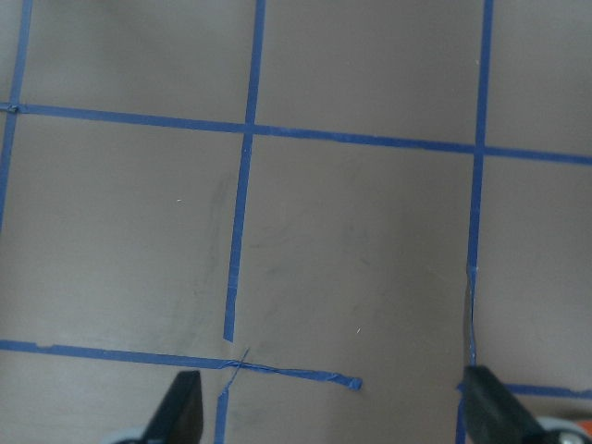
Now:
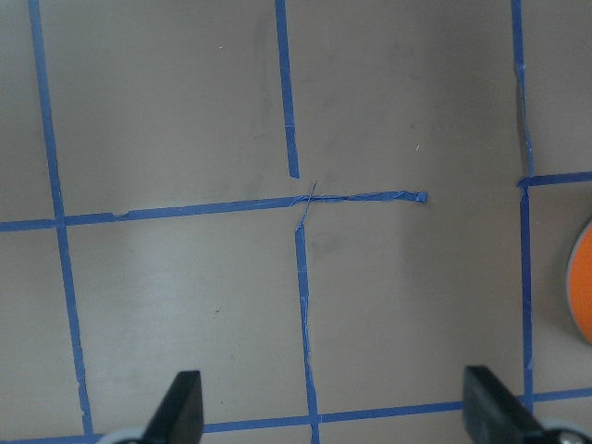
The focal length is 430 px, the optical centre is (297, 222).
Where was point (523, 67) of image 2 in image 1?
[475, 269]
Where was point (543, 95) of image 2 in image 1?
[493, 300]
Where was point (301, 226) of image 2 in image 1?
[225, 392]
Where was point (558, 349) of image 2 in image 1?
out of view
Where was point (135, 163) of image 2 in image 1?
[70, 298]
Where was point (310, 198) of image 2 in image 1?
[240, 364]
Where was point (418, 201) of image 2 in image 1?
[351, 387]
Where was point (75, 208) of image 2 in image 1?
[1, 332]
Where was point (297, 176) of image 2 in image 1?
[230, 339]
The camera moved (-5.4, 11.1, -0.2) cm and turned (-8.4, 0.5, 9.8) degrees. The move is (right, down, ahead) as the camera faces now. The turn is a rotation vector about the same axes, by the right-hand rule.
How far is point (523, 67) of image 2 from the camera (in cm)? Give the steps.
In image 1: (475, 269)
Lens distortion: small
With the camera's turn undone = (475, 269) rotated by (8.4, -0.5, -9.8) degrees = (471, 175)
Shift in y = 175 − 67 = 108 px
Pixels from centre = 175 − 222 = -47 px
Depth = (focal length × move down − pixels from centre × move ahead) ÷ shift = (430 × 11.1 − (-47) × (-0.2)) ÷ 108 = (4773 − 9.4) ÷ 108 = 4763.6 ÷ 108 = 44.1 cm
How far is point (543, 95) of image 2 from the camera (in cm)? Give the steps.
In image 1: (493, 300)
Lens distortion: small
With the camera's turn undone = (493, 300) rotated by (8.4, -0.5, -9.8) degrees = (492, 203)
Shift in y = 203 − 95 = 108 px
Pixels from centre = 203 − 222 = -19 px
Depth = (focal length × move down − pixels from centre × move ahead) ÷ shift = (430 × 11.1 − (-19) × (-0.2)) ÷ 108 = (4773 − 3.8) ÷ 108 = 4769.2 ÷ 108 = 44.2 cm
